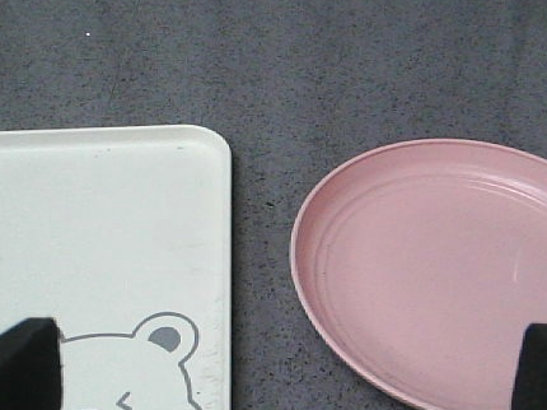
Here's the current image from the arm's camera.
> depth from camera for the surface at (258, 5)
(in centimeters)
around 61.0 cm
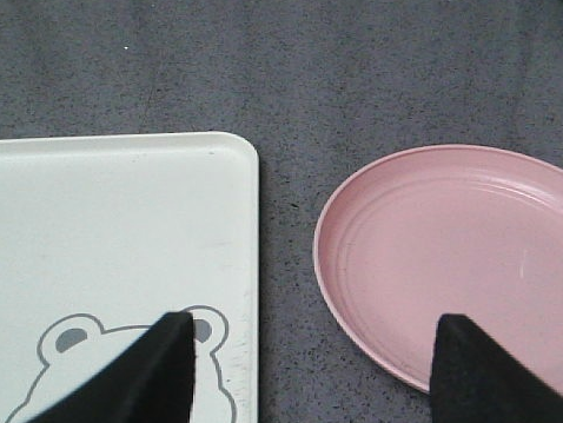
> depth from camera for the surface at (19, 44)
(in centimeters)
around 58.8 cm
